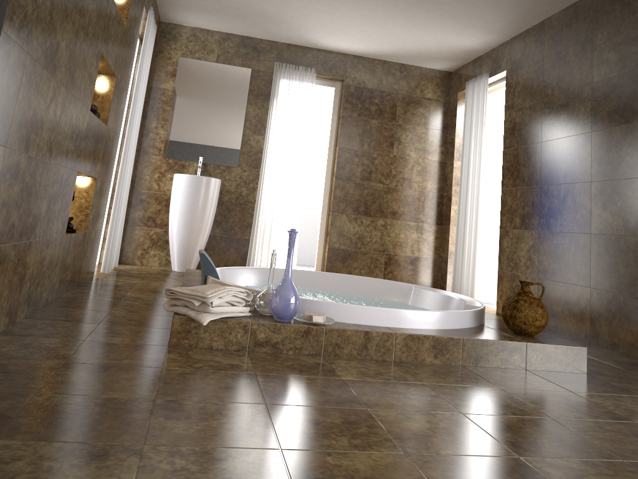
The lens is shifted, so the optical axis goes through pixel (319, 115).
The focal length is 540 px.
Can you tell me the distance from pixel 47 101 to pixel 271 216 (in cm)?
352

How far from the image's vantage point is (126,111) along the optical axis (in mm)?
5294

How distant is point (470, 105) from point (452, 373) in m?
3.68

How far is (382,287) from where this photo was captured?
416cm

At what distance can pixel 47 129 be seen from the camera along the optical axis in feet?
7.85

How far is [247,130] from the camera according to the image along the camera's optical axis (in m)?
5.71

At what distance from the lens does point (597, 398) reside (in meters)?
2.20

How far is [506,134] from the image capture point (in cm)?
494

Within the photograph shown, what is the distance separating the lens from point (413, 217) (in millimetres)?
5930

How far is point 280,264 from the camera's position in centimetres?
550

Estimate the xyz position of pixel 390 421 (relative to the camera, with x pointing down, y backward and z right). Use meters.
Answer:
(0.94, -1.65, 0.22)

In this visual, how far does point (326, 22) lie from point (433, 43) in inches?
44.9

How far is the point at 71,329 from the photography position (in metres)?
2.37

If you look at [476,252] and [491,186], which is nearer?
[476,252]

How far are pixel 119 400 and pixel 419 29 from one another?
13.9 feet

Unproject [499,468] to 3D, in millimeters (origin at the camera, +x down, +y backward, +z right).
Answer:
(912, -1392, 466)

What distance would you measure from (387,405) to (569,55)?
130 inches

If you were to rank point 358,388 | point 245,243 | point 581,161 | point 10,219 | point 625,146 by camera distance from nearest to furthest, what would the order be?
point 358,388 < point 10,219 < point 625,146 < point 581,161 < point 245,243

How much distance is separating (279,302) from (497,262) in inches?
152

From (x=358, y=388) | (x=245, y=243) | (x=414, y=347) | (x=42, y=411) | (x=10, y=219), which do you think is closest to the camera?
(x=42, y=411)

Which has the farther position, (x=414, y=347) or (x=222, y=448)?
(x=414, y=347)

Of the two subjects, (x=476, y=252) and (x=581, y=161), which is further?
(x=476, y=252)

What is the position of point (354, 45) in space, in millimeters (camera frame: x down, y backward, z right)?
(-757, -5802, 379)
